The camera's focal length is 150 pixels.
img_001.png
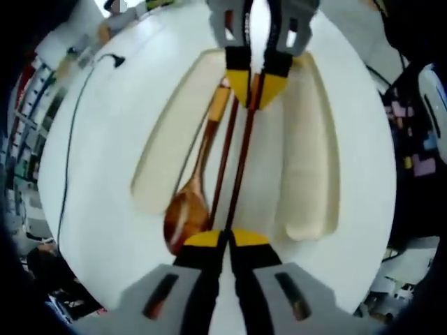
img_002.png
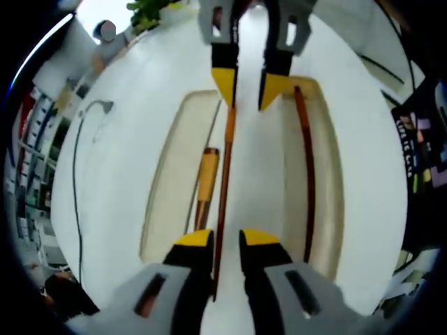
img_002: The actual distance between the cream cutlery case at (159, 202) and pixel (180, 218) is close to 0.032 meters.
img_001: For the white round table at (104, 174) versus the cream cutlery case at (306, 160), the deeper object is the white round table.
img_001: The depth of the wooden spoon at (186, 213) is 0.114 meters.
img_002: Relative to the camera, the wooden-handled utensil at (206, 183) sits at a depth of 0.136 meters.
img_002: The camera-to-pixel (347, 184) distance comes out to 0.110 meters.
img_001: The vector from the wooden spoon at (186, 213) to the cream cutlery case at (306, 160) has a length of 0.119 meters.
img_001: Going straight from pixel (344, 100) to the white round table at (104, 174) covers 0.344 meters.
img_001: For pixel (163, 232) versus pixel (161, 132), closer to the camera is pixel (163, 232).
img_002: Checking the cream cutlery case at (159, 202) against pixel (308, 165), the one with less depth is pixel (308, 165).
